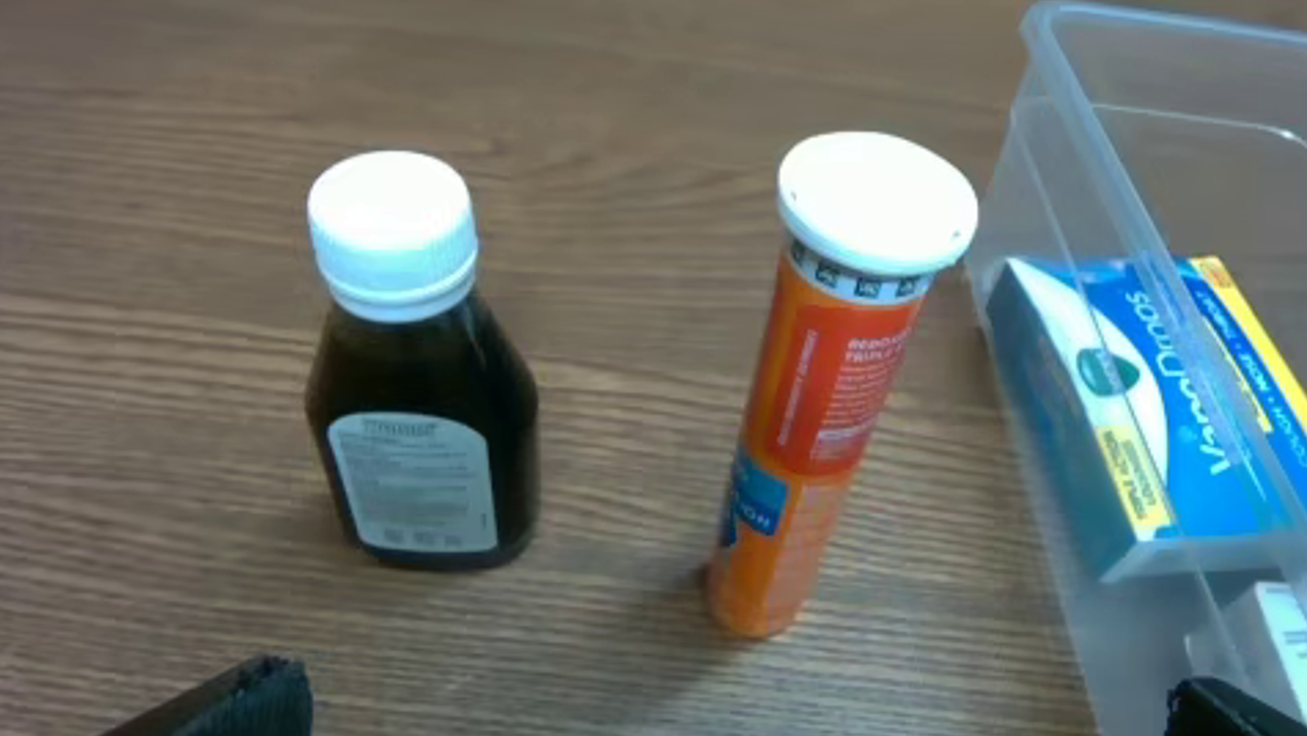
Where would you grab the brown bottle at <421, 388>, its left or right side, to pull it out toward the nearest side edge of the image?
A) left
B) right
Answer:
A
Does a leftward nudge carry the white cap at <391, 212> away from the centre or toward the centre of the image?
A) away from the centre
B) toward the centre
Answer:
A
Is it true that the part of the container at <1220, 141> is anywhere but the left half of the image?
A) no
B) yes
Answer:
B
Scanning the photo bottom row first and moving up, which gets encountered later, the brown bottle at <421, 388> or the white cap at <391, 212>?
A) the brown bottle
B) the white cap
Answer:
B
